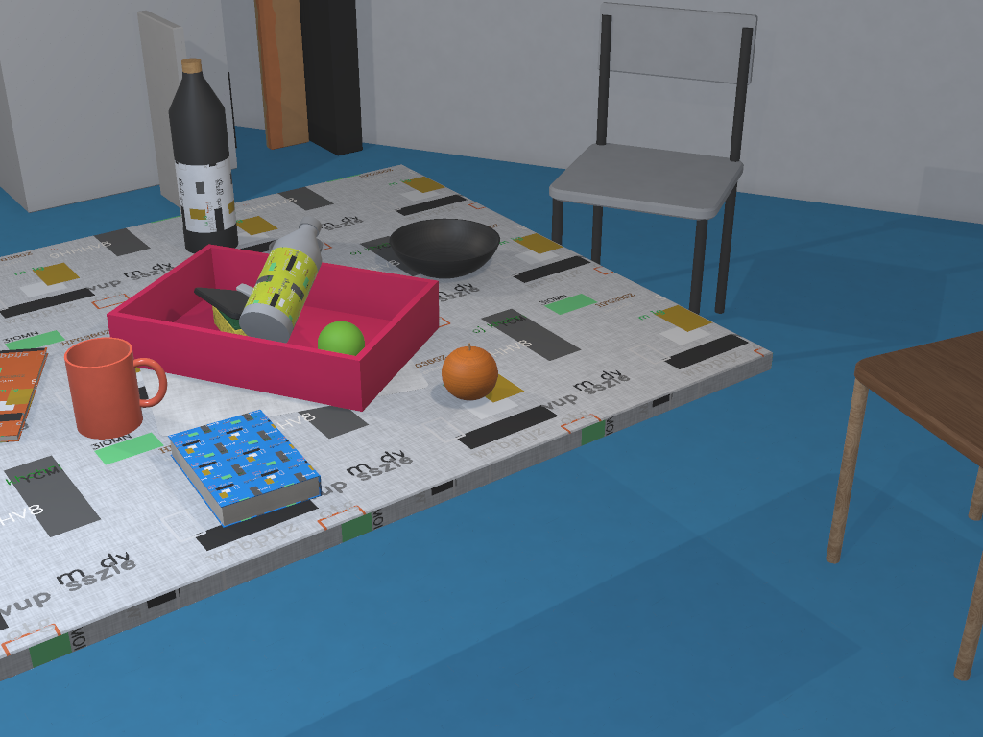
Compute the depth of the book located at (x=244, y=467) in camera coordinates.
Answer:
It's 1.44 metres away.
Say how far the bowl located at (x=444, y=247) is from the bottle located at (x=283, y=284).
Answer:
Best guess: 0.47 metres.
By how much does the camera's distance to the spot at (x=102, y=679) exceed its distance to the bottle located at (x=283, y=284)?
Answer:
0.63 metres behind.
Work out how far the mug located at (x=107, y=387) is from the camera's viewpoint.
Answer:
1.52 metres, roughly.
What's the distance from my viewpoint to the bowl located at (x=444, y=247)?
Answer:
Somewhere near 2.06 metres.
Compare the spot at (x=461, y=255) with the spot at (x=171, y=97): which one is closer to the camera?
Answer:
The spot at (x=461, y=255).
